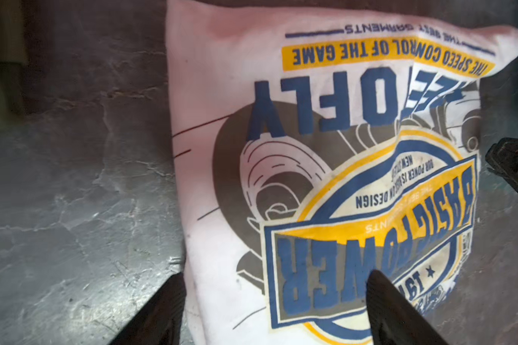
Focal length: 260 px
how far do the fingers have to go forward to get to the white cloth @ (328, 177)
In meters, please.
approx. 0.046 m
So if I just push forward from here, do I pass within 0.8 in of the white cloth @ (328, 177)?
nope
